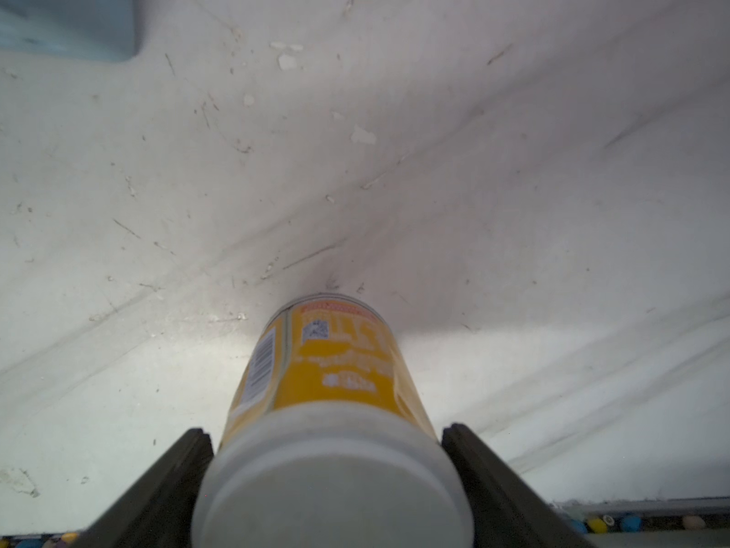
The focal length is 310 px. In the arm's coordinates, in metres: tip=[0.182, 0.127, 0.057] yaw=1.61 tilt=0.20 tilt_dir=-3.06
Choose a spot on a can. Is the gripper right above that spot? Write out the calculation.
Can: at (330, 469)
Where the gripper would land: (326, 356)
Gap right in the picture ≈ 0.001 m
Gap up in the picture ≈ 0.019 m, ignoring height (the point only appears below the landing spot because of the viewpoint)
Picture right, in the arm's axes = (cos(yaw), sin(yaw)) = (cos(1.61), sin(1.61)) = (-0.039, 0.999)
Picture up, in the arm's axes = (-sin(yaw), cos(yaw)) = (-0.999, -0.039)
Move = gap right * picture right + gap up * picture up = 0.001 * (-0.039, 0.999) + 0.019 * (-0.999, -0.039) = (-0.019, 0.000) m
Goal = tip + move = (0.182, 0.127) + (-0.019, 0.000) = (0.163, 0.127) m
Distance to move = sqrt((-0.019)^2 + 0.000^2) = 0.019 m
Lined up (within 0.02 m)? 0.019 < 0.02, so yes
